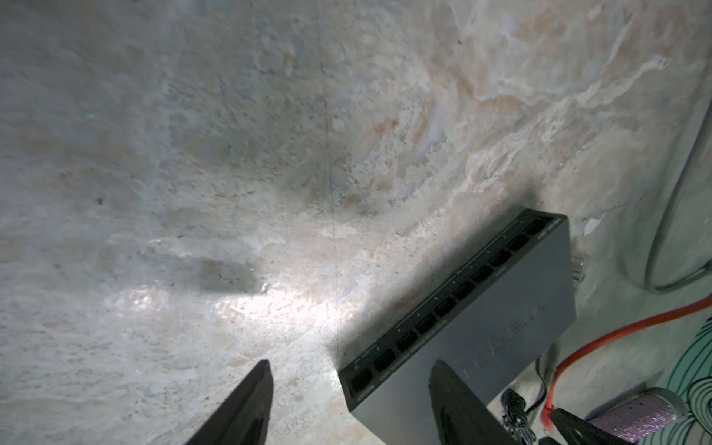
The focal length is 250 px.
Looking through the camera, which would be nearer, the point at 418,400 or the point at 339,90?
the point at 339,90

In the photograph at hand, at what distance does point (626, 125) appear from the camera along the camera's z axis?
0.177 meters

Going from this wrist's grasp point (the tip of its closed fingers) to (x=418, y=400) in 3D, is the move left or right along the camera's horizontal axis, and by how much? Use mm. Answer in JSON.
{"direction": "right", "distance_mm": 40}

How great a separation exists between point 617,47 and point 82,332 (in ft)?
0.978

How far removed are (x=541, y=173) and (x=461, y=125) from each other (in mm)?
77

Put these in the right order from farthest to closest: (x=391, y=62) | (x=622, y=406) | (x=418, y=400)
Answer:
(x=622, y=406)
(x=418, y=400)
(x=391, y=62)

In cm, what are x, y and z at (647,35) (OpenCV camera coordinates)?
(18.4, -11.2, 15.4)

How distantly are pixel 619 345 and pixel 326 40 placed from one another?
1.573 ft

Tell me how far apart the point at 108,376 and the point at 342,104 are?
0.141 metres

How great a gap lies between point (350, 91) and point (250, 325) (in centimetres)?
10.7

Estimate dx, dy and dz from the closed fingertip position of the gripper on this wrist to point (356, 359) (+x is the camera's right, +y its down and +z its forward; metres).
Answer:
(0.005, 0.022, 0.056)

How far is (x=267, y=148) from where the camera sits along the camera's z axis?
0.317ft

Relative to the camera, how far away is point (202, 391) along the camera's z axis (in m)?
0.120

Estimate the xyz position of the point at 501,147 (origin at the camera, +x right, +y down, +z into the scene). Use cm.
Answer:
(8.5, -4.3, 14.0)

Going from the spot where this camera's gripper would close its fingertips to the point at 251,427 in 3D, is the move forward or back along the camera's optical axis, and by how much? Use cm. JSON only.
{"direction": "back", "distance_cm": 2.0}

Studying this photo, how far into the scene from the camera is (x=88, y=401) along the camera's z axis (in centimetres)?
10.2

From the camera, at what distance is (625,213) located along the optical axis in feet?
0.714

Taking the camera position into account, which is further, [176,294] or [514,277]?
[514,277]

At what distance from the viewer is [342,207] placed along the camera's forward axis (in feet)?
0.381

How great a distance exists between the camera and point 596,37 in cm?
14.0

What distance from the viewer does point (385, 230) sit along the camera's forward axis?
0.129 meters

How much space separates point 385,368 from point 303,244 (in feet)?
0.281

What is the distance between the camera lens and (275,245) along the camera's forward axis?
0.110 metres

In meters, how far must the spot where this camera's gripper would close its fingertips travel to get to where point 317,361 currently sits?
0.053

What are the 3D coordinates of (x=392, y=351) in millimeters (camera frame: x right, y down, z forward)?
(24, 66, 143)

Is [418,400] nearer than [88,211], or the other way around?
[88,211]

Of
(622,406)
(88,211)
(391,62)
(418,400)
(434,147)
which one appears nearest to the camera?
(88,211)
